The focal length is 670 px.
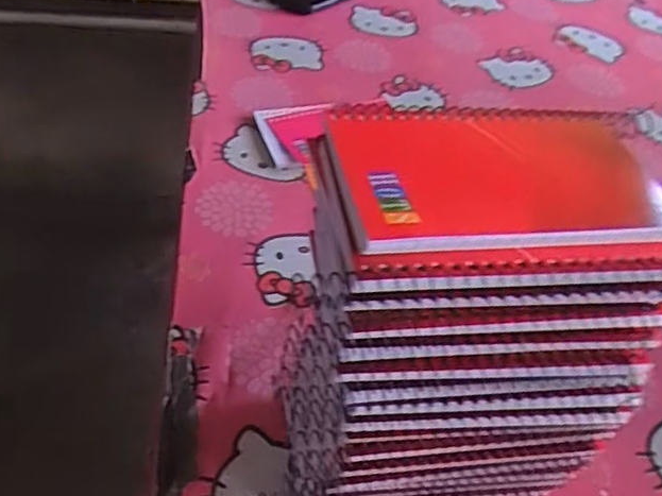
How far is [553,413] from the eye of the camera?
0.300 metres

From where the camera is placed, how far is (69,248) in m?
1.636

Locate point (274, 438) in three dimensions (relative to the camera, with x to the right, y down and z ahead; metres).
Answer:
(-0.034, 0.114, 0.400)

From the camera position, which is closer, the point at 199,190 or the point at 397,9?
the point at 199,190

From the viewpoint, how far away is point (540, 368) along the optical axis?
27.6 centimetres

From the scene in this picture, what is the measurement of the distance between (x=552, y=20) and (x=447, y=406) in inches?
28.00

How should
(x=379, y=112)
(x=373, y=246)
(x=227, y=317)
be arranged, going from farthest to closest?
(x=227, y=317), (x=379, y=112), (x=373, y=246)

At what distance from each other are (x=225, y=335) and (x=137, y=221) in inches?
49.23

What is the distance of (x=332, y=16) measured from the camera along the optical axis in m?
0.803

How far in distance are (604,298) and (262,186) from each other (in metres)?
0.350

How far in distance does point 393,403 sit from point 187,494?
15.2cm

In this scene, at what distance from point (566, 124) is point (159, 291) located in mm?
1335

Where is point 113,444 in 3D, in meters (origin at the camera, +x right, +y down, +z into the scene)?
(-0.536, 0.484, 1.611)

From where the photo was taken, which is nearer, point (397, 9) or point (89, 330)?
point (397, 9)

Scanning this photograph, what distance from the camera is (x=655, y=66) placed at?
81.1 centimetres

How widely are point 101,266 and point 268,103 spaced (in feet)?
3.631

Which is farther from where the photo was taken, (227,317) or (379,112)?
(227,317)

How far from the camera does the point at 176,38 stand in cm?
152.8

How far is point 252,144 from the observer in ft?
1.997

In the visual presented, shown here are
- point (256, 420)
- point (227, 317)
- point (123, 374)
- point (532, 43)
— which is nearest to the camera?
point (256, 420)

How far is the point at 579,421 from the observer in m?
0.305

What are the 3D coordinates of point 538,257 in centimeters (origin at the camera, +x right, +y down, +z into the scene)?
(7.6, 0.4, 25.3)

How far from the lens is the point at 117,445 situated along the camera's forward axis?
5.283 feet
